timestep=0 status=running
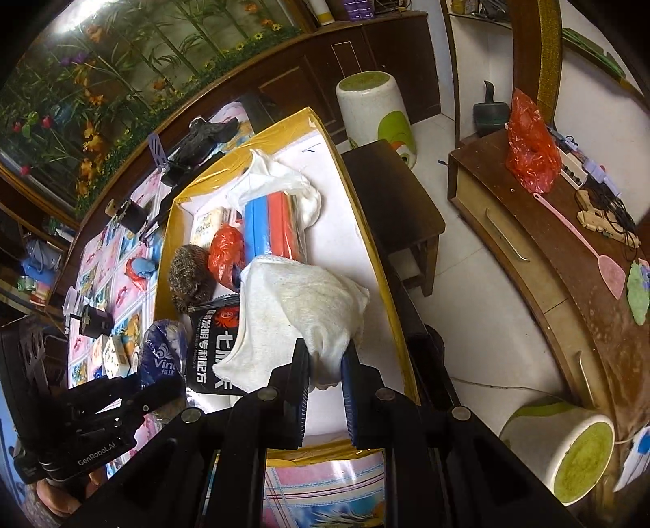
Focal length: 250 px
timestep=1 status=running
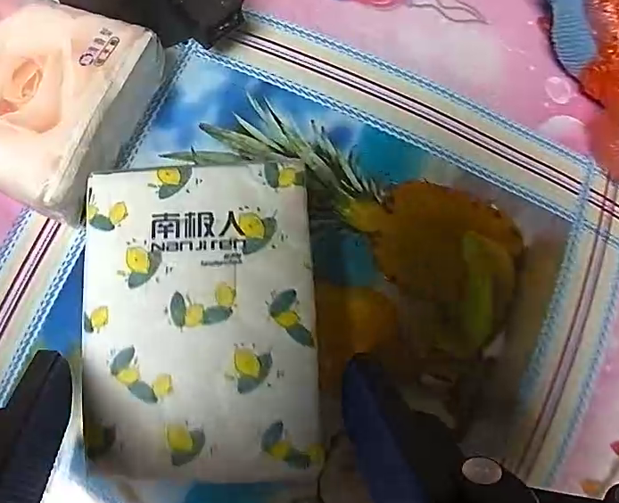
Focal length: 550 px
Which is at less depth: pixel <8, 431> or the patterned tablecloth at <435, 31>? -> pixel <8, 431>
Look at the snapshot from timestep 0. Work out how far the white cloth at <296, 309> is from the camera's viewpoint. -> 132 millimeters
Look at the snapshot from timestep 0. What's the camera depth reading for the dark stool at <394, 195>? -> 563 millimeters
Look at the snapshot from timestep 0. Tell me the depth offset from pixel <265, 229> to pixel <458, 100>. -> 560 millimeters
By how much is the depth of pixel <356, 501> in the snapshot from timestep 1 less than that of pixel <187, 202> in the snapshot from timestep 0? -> 180 millimeters
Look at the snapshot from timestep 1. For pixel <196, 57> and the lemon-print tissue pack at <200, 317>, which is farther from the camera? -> pixel <196, 57>
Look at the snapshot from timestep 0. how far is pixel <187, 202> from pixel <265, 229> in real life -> 203 millimeters
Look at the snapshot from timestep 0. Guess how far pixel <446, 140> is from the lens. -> 1145 millimeters
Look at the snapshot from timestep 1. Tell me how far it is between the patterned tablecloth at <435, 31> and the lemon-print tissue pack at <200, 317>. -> 119 millimeters
